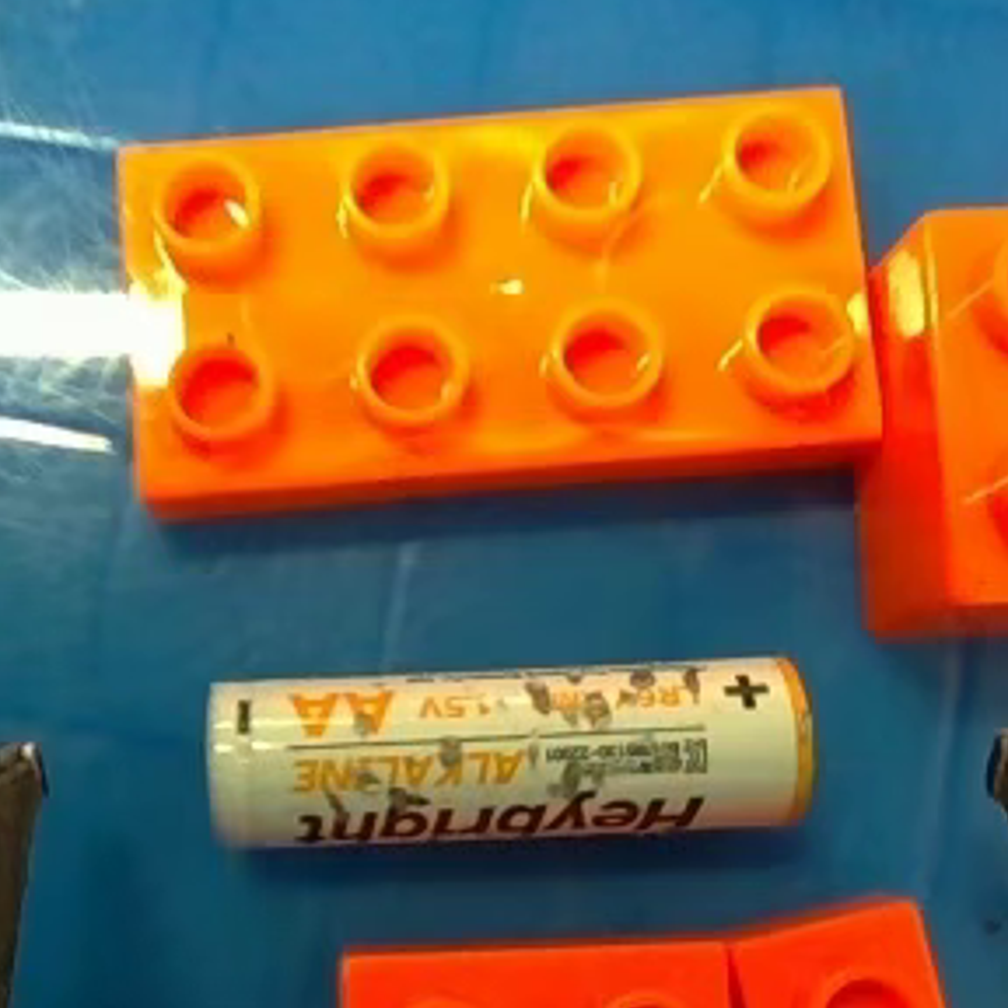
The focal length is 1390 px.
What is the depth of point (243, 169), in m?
0.115
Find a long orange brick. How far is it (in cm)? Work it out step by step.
Pixel: (495, 299)
Edge pixels: (133, 333), (866, 271)
Size in pixels = √((866 − 133)² + (333 − 271)²) = 736 px
Physical size ≈ 6.1 cm
Depth = focal length × physical size ÷ size in pixels = 1390 × 6.1 ÷ 736 = 11.5 cm
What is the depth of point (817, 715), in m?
0.119
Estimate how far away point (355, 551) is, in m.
0.122
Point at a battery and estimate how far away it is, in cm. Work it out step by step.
Pixel: (509, 757)
Edge pixels: (207, 769), (812, 741)
Size in pixels = √((812 − 207)² + (769 − 741)²) = 606 px
Physical size ≈ 4.6 cm
Depth = focal length × physical size ÷ size in pixels = 1390 × 4.6 ÷ 606 = 10.6 cm
